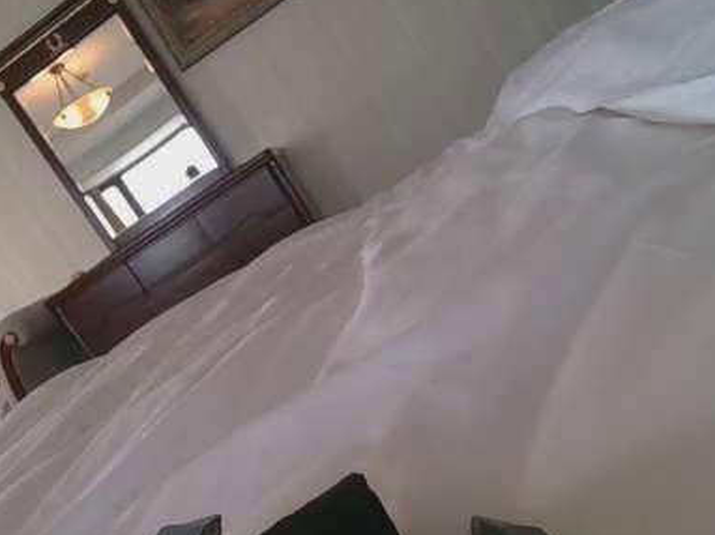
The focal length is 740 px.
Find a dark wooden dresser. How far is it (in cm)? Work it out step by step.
Location: (253, 206)
Edge pixels: (64, 324), (293, 181)
Apparent size = √((293 − 64)² + (324 − 181)²) = 270 px
Real size ≈ 111.8 cm
Depth = focal length × real size ÷ apparent size = 740 × 111.8 ÷ 270 = 306.4 cm
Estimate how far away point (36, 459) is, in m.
0.716
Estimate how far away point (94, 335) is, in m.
3.059
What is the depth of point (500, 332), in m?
0.286
